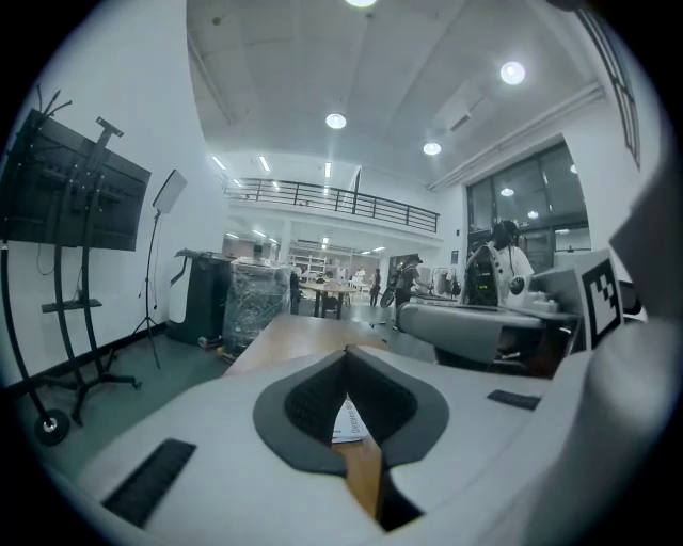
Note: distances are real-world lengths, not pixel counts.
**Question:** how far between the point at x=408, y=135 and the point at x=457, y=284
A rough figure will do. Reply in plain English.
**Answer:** Roughly 4.8 m in a straight line.

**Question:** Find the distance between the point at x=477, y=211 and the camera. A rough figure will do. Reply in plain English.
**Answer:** I'd estimate 4.3 m.

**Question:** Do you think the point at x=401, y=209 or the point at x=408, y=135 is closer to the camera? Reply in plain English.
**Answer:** The point at x=408, y=135.

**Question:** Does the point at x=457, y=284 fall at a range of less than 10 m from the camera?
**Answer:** yep

